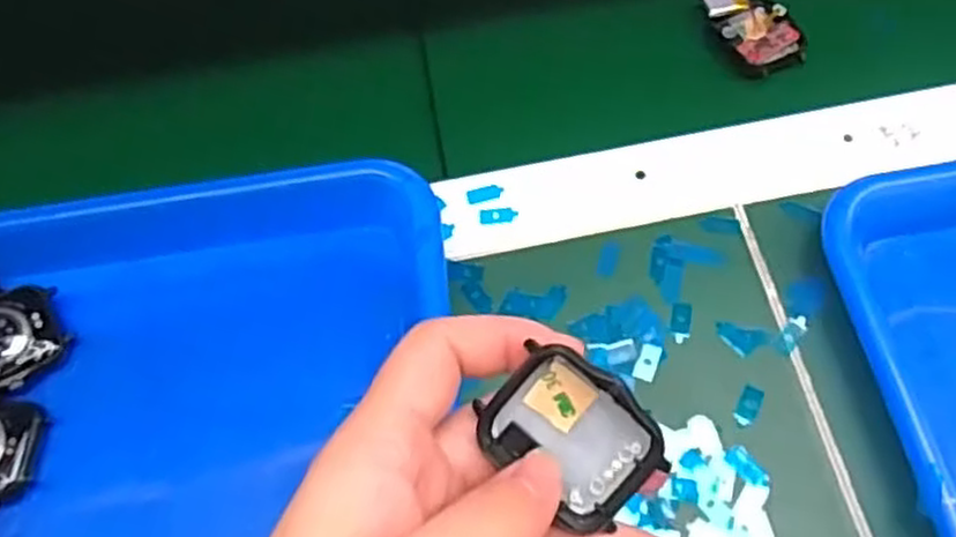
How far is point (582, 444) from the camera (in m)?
0.220
